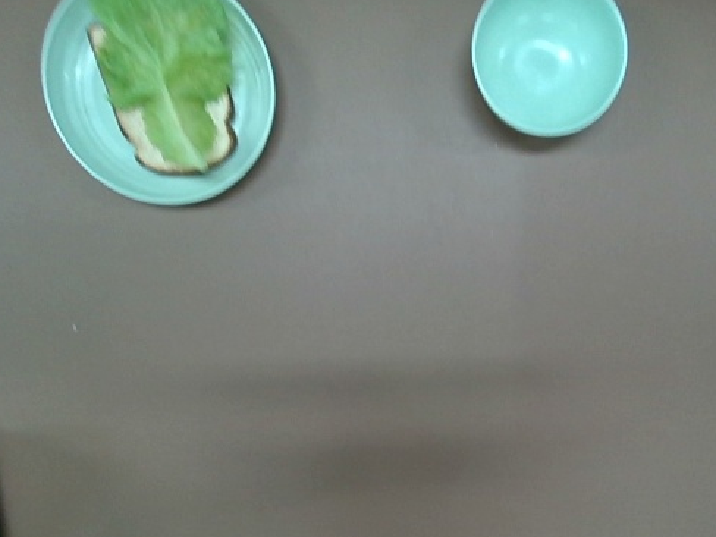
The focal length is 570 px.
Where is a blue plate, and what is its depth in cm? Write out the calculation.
Pixel: (548, 53)
Edges: (474, 66), (625, 66)
Apparent size = 625 - 474 = 151 px
Actual size ≈ 13.2 cm
Distance from the camera = focal length × actual size / apparent size = 570 × 13.2 / 151 = 49.8 cm
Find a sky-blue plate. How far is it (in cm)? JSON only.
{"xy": [74, 90], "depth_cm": 50.8}
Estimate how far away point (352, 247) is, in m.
0.555
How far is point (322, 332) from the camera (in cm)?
56.8
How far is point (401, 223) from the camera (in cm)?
55.3
